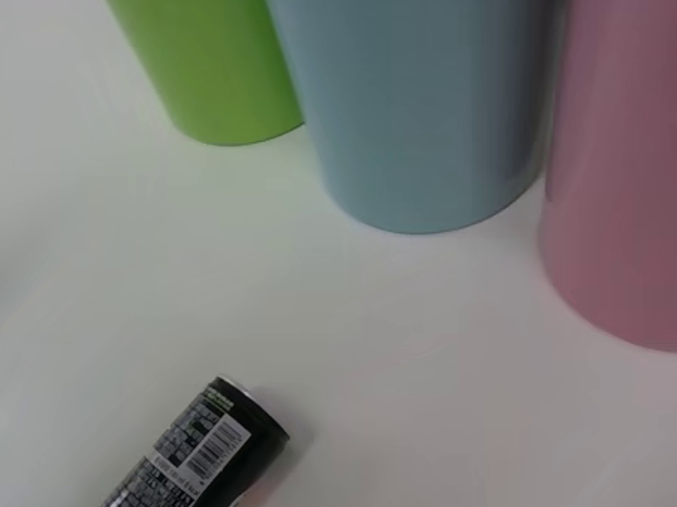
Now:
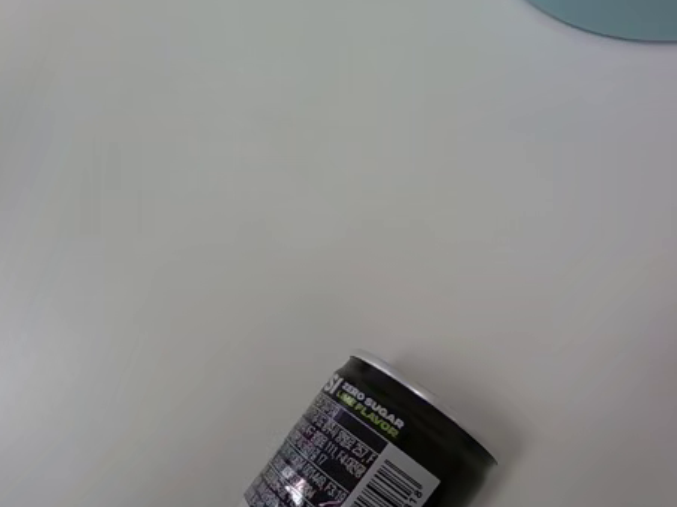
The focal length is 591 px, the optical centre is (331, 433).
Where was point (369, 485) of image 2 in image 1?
[214, 433]
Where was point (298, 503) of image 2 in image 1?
[178, 442]
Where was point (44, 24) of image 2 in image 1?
[62, 192]
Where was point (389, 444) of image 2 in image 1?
[225, 414]
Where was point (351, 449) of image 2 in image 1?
[207, 416]
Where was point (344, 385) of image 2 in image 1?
[209, 388]
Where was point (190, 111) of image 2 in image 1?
[148, 249]
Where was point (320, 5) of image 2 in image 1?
[230, 197]
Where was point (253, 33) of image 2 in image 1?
[190, 208]
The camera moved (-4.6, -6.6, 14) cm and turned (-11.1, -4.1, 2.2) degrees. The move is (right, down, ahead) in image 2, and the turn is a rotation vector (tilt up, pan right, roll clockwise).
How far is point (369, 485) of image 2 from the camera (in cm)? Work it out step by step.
Same point in image 1: (214, 433)
Lens distortion: small
Corrected for the turn = (214, 433) rotated by (11.1, 4.1, -2.2) degrees = (254, 321)
Shift in y = 321 − 485 = -164 px
Pixels from centre = 321 − 433 = -112 px
Depth = (focal length × move down − pixels from centre × move ahead) / shift = (591 × (-6.6) − (-112) × 14) / (-164) = (-3900.6 − (-1568)) / (-164) = -2332.6 / (-164) = 14.2 cm
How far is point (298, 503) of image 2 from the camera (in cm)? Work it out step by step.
Same point in image 1: (178, 442)
Lens distortion: small
Corrected for the turn = (178, 442) rotated by (11.1, 4.1, -2.2) degrees = (219, 332)
Shift in y = 332 − 503 = -171 px
Pixels from centre = 332 − 433 = -101 px
Depth = (focal length × move down − pixels from centre × move ahead) / shift = (591 × (-6.6) − (-101) × 14) / (-171) = (-3900.6 − (-1414)) / (-171) = -2486.6 / (-171) = 14.5 cm
